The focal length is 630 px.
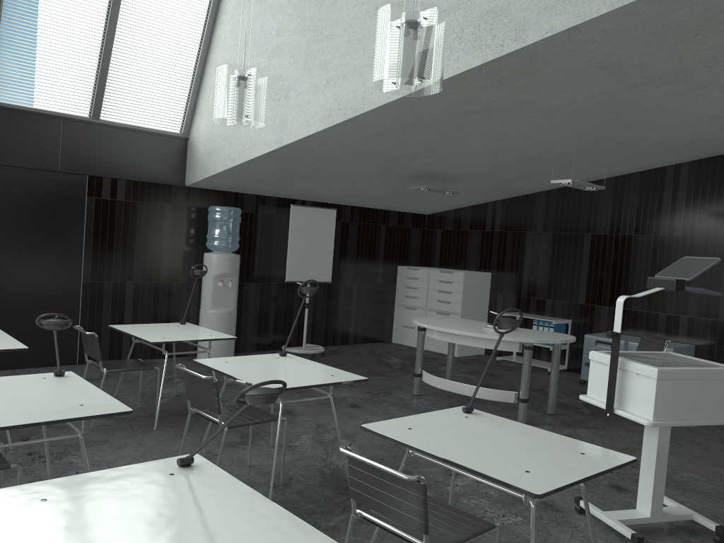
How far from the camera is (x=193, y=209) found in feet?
23.8

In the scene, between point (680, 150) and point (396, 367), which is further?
point (396, 367)

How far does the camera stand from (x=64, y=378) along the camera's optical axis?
323 cm

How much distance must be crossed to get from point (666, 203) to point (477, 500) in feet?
15.9

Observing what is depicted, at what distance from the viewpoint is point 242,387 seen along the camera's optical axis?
237 inches

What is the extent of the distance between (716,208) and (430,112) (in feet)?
12.2

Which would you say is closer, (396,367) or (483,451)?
(483,451)

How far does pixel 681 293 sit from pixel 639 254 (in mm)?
647

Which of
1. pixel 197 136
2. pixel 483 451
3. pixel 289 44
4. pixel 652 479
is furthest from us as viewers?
pixel 197 136

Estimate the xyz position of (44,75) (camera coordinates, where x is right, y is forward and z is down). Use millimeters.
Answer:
(-3072, 6061, -1897)

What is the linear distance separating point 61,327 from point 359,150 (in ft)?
12.0

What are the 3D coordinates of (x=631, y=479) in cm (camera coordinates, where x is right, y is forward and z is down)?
(179, 416, 138)

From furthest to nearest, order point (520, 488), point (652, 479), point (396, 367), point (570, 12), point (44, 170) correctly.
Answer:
1. point (396, 367)
2. point (44, 170)
3. point (570, 12)
4. point (652, 479)
5. point (520, 488)

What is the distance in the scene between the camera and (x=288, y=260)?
771 cm

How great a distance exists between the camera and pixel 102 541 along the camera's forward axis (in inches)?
62.4

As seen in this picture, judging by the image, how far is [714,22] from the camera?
11.7 ft

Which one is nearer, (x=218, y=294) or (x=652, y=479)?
(x=652, y=479)

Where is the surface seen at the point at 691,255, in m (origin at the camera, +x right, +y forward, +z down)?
(3.59, 6.82, -0.17)

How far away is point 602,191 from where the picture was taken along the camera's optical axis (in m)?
7.64

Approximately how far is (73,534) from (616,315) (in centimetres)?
266

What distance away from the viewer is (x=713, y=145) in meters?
6.24

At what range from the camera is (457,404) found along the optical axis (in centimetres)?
592

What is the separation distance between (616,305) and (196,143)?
516 centimetres
